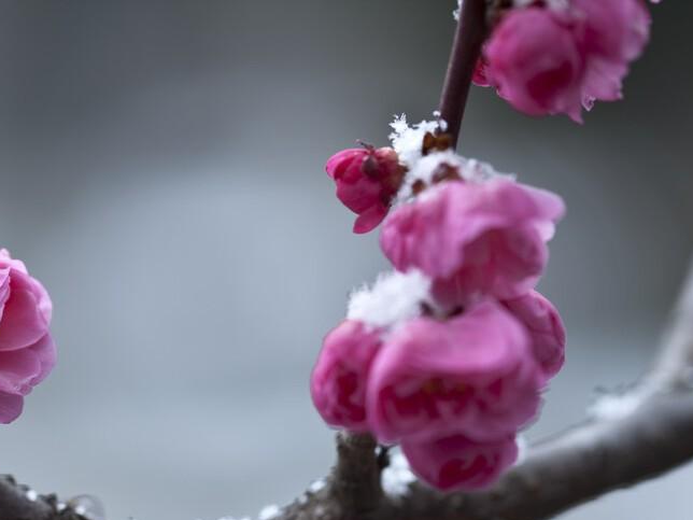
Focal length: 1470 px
Q1. Can u tell how long the plum blossom cluster at (442, 311) is
[1] 4.9cm
[2] 6.9cm
A1. 1

